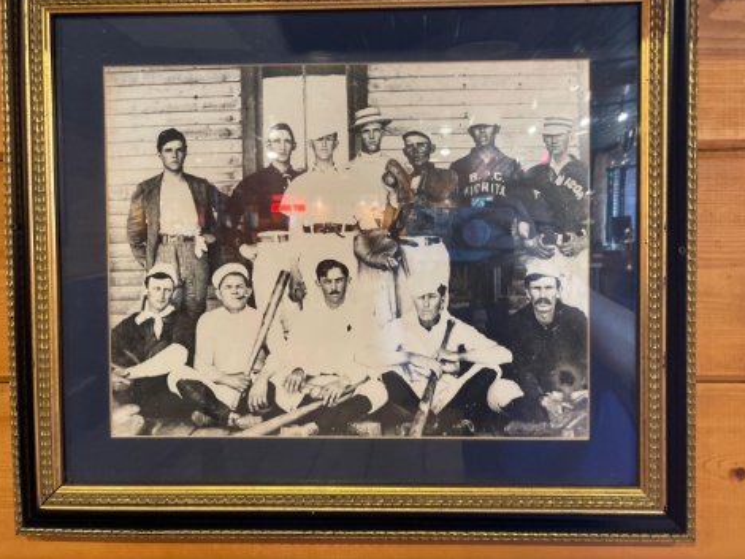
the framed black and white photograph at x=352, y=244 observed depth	65 centimetres
